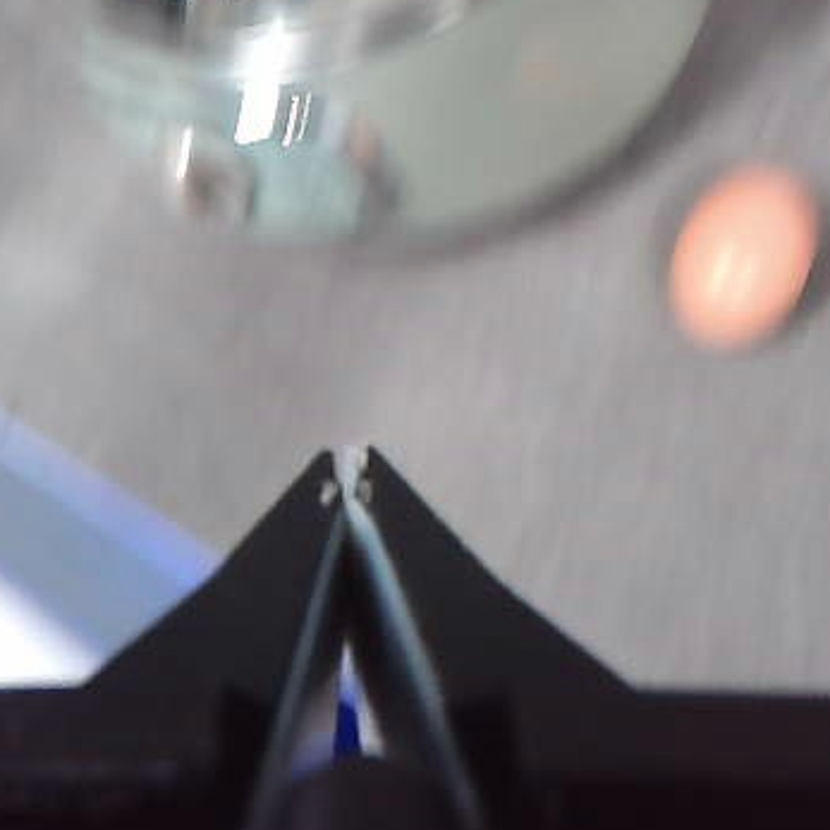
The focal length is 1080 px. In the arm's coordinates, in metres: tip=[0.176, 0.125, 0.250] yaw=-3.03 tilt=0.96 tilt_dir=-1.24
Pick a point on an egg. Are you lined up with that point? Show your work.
Egg: at (745, 254)
Going straight down, the gripper lands at: (570, 762)
Gap right in the image ≈ 0.075 m
Gap up in the image ≈ 0.142 m
Image right, in the arm's axes = (cos(yaw), sin(yaw)) = (cos(-3.03), sin(-3.03)) = (-0.994, -0.111)
Image up, in the arm's axes = (-sin(yaw), cos(yaw)) = (0.111, -0.994)
Move = gap right · image right + gap up · image up = 0.075 · (-0.994, -0.111) + 0.142 · (0.111, -0.994) = (-0.059, -0.149) m
New position = tip + move = (0.176, 0.125) + (-0.059, -0.149) = (0.117, -0.024) m
Distance to move = √((-0.059)² + (-0.149)²) = 0.160 m
Lined up (within 0.02 m)? 0.160 ≥ 0.02, so no
